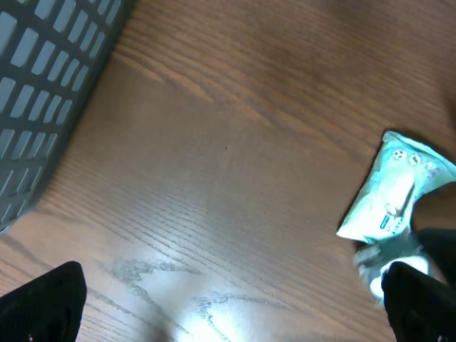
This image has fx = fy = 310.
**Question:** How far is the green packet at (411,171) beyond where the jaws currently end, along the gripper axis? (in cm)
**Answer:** 20.7

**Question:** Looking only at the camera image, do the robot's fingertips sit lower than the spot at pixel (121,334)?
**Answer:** no

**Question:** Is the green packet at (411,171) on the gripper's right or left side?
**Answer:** right

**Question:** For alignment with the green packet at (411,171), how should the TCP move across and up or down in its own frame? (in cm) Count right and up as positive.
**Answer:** (18.2, -6.3)

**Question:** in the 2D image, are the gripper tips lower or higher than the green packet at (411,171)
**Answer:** lower

